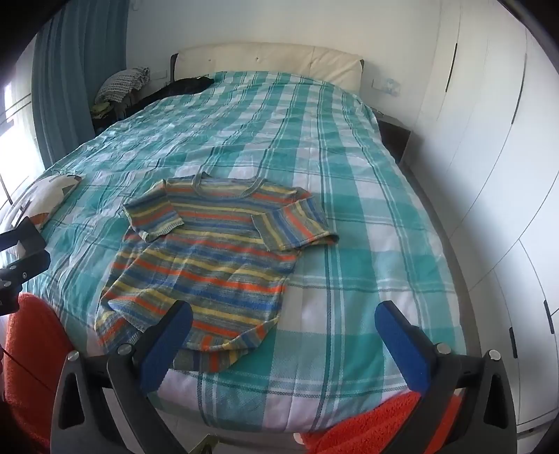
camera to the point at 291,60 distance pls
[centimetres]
Maybe 124.2 cm.
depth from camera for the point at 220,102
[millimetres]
It's about 1194 mm away.
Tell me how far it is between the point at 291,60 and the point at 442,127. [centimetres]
Roughly 127.5 cm.
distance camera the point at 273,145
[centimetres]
Depth: 69.1 cm.
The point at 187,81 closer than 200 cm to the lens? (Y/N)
Y
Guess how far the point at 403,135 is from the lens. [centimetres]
139.0 cm or so.
